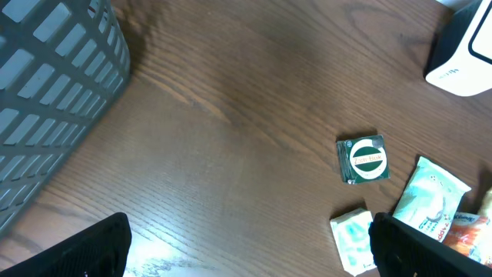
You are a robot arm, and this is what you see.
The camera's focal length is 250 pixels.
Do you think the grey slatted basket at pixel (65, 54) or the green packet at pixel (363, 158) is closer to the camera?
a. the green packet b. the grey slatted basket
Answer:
b
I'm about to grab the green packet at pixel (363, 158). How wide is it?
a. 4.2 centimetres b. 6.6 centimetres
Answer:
b
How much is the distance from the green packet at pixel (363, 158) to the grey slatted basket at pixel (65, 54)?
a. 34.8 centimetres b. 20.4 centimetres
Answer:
a
